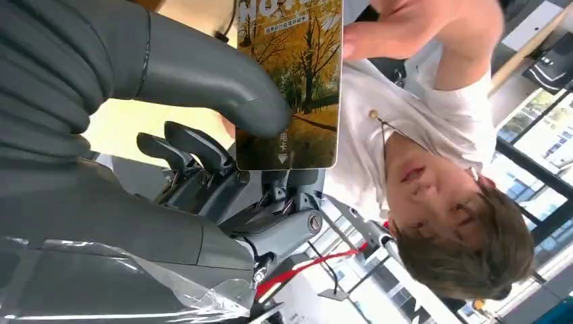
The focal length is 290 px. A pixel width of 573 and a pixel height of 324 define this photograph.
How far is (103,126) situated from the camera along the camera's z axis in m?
0.477

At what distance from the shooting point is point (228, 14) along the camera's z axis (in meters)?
0.479

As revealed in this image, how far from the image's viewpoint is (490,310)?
1418mm

